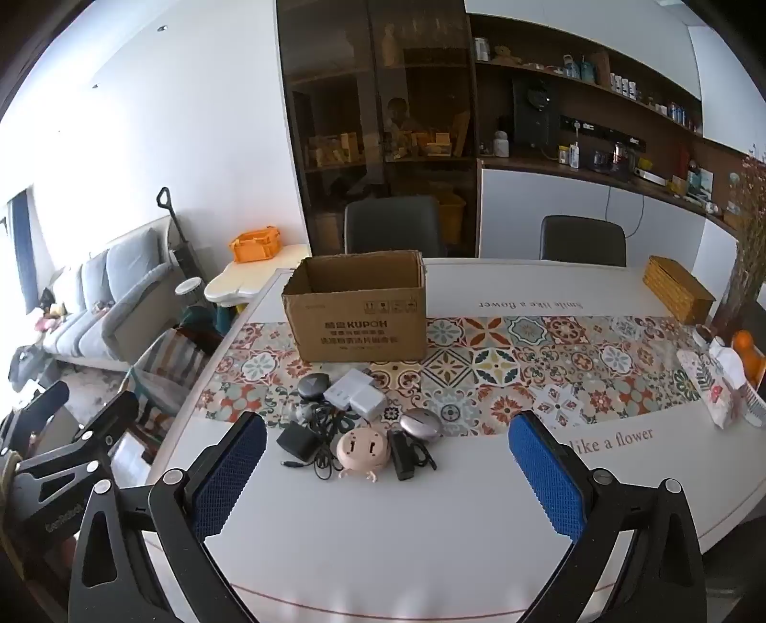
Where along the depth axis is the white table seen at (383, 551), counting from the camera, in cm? around 27.8 cm
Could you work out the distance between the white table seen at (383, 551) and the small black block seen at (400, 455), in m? around 0.129 m
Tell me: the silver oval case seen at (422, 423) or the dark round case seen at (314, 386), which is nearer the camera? the silver oval case
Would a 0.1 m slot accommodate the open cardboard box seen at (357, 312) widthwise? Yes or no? no
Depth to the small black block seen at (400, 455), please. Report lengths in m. around 0.357 m
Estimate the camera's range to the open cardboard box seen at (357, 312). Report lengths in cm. around 46.6 cm
